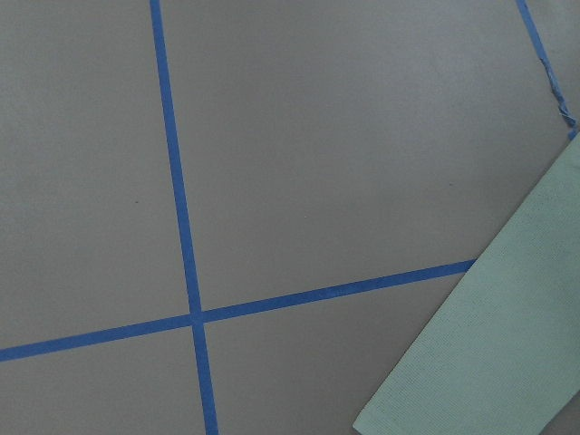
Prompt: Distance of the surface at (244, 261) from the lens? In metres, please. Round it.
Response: 0.38 metres.

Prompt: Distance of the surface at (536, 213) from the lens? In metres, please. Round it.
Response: 0.41 metres.

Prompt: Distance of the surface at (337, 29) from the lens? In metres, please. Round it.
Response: 0.45 metres.

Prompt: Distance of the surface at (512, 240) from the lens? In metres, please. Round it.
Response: 0.40 metres.

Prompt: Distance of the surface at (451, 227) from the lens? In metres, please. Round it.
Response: 0.40 metres.

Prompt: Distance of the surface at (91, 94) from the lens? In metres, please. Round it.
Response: 0.41 metres.

